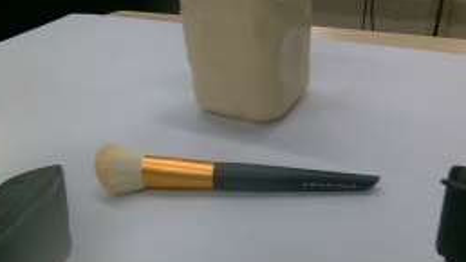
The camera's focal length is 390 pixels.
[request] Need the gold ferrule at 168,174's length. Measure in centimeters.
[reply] About 4.5 centimeters
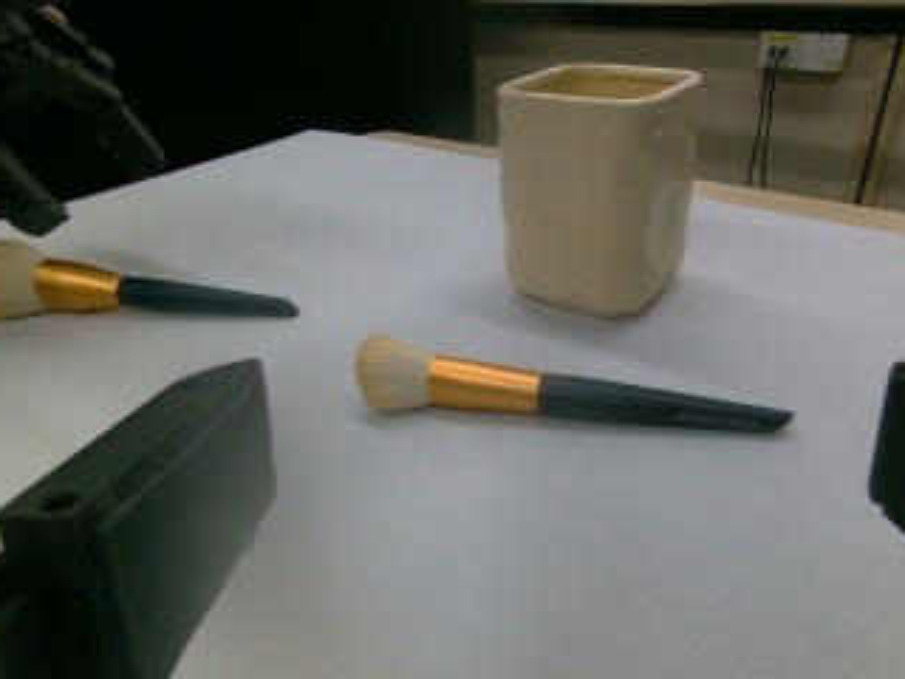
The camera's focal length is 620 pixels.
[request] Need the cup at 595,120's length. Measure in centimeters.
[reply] About 13.5 centimeters
